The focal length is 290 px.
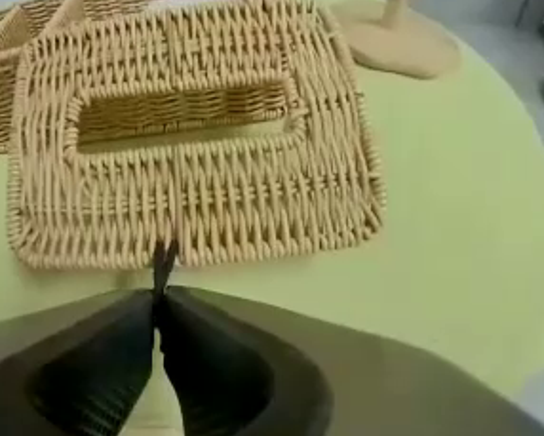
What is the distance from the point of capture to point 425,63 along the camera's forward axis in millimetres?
262

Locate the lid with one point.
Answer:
(189, 187)

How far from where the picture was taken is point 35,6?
16.0cm

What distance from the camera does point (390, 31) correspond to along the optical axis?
0.916 ft

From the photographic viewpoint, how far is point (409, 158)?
223 mm

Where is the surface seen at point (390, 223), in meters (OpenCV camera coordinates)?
(0.078, 0.005, 0.201)

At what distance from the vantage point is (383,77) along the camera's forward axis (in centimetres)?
25.8

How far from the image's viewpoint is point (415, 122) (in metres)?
0.238

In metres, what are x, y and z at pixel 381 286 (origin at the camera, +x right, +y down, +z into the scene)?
(0.066, 0.041, 0.183)

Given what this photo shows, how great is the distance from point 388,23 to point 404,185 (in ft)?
0.631

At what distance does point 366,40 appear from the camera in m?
0.266

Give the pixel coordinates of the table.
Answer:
[453, 178]

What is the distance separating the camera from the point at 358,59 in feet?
0.858

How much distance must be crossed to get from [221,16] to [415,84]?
0.208m
